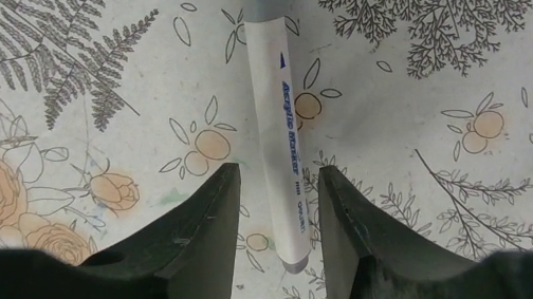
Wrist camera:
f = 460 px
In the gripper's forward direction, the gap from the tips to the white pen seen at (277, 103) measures 1.6 cm.
